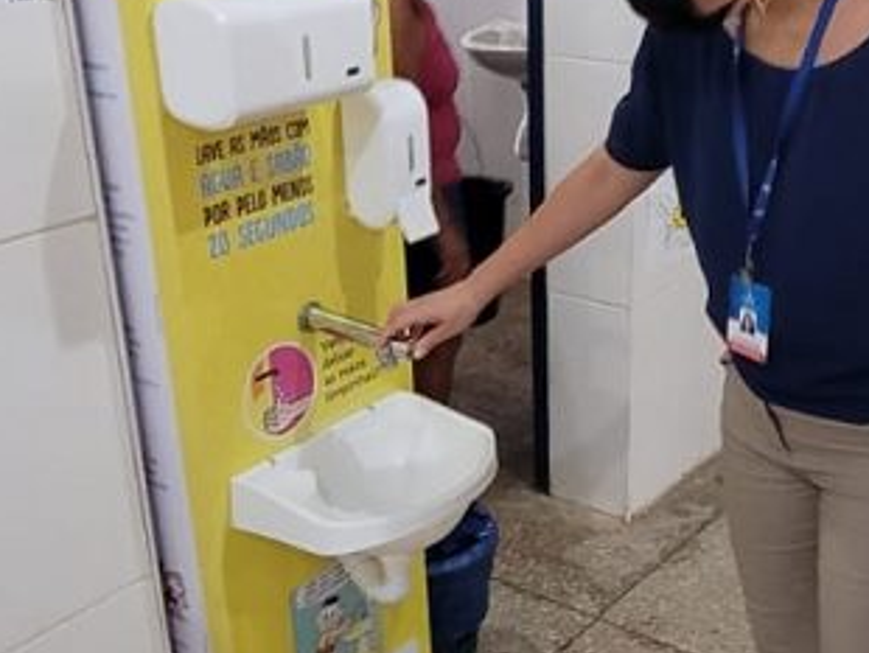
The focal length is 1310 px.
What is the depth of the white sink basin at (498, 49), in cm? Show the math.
Opposite edges: (461, 46), (528, 46)
True size ≈ 19.0 cm
Size in pixels = 528 - 461 = 67 px
Depth = focal length · true size / size in pixels = 1310 · 19.0 / 67 = 371.5 cm
